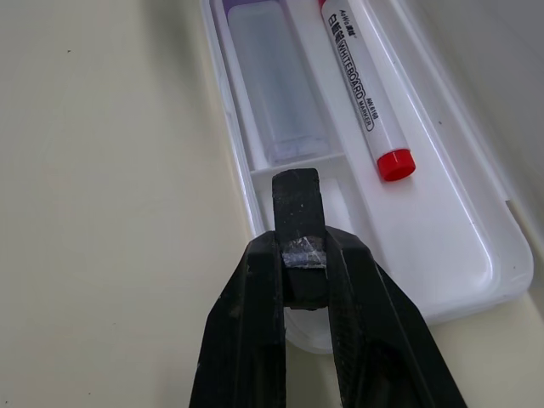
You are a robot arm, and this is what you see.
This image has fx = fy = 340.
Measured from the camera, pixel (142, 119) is 0.154 metres away.
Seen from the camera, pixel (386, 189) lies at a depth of 0.140 metres.
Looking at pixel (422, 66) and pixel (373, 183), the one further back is pixel (422, 66).
